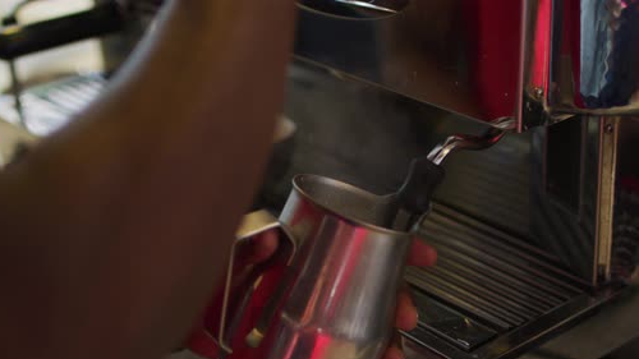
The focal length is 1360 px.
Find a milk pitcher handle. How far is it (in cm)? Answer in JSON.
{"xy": [251, 284], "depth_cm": 96.7}
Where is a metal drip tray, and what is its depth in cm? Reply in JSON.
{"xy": [487, 293], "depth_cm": 116.3}
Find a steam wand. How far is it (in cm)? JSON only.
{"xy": [431, 178], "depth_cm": 99.2}
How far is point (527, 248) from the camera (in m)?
1.227
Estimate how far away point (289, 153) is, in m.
1.436
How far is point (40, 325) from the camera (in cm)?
67.9
